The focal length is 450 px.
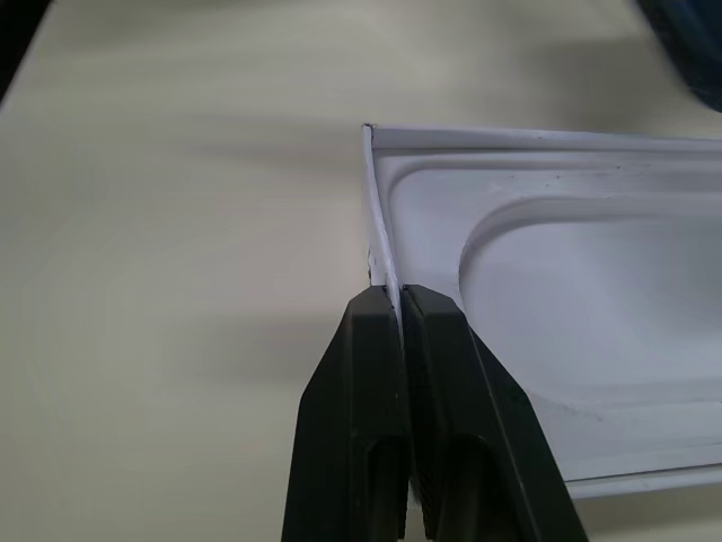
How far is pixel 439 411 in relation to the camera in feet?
0.199

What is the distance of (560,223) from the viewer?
124 mm

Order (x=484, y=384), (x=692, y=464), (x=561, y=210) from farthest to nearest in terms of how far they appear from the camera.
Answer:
(x=561, y=210) > (x=692, y=464) > (x=484, y=384)

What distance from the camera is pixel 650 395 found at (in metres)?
0.099

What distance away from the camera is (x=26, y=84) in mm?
163

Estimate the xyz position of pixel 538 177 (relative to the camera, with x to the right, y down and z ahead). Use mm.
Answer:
(53, -27, 128)

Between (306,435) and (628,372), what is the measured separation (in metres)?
0.082

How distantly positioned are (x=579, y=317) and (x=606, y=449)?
3.2 cm

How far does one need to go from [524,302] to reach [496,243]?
18mm

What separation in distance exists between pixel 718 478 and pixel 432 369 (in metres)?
0.070

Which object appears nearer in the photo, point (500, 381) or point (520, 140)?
point (500, 381)

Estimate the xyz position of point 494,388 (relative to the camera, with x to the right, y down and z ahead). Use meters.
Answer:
(0.020, 0.017, 0.064)

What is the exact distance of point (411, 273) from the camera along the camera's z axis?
106mm

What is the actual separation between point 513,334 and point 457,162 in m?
0.051

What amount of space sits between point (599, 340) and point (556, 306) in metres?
0.012

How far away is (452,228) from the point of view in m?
0.114

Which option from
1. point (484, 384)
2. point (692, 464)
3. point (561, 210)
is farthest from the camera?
point (561, 210)

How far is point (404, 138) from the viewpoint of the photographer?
0.408 ft

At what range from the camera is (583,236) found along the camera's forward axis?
12.2 centimetres

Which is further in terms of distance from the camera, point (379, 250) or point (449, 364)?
point (379, 250)

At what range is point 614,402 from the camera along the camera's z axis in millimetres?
97

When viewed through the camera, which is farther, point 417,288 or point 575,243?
point 575,243

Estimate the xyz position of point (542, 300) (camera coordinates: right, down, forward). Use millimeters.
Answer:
(47, 8, 110)
